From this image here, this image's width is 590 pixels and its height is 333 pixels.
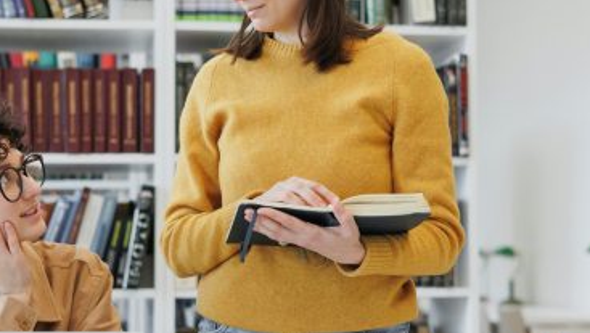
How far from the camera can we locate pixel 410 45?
164cm

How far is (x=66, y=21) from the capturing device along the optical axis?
2.78 meters

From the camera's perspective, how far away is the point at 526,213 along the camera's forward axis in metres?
6.12

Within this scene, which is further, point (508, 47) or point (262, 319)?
point (508, 47)

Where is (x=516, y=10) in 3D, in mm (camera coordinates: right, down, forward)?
(1299, -913, 6308)

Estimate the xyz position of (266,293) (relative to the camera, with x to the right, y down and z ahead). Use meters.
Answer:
(-0.04, 0.19, 1.55)

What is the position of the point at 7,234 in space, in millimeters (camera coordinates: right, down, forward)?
(-433, 102, 1579)

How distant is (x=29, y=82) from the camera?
281 centimetres

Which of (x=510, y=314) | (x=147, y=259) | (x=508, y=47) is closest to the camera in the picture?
(x=147, y=259)

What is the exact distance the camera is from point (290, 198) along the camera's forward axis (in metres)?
1.45

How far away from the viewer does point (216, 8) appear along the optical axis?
9.37 ft

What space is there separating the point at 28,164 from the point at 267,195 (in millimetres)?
411

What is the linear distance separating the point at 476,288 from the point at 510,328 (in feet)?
6.81

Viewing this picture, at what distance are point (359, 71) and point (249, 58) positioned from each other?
19 cm

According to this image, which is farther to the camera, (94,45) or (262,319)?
(94,45)

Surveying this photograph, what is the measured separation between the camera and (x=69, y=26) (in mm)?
2783

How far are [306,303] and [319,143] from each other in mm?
238

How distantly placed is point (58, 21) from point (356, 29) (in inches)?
52.5

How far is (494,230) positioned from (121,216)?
4.13 metres

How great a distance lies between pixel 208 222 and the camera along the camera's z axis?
156 cm

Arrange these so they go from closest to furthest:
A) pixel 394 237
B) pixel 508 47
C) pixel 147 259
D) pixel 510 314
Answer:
pixel 394 237 → pixel 147 259 → pixel 510 314 → pixel 508 47

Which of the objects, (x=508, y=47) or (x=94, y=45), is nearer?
(x=94, y=45)

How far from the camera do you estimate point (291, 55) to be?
65.1 inches
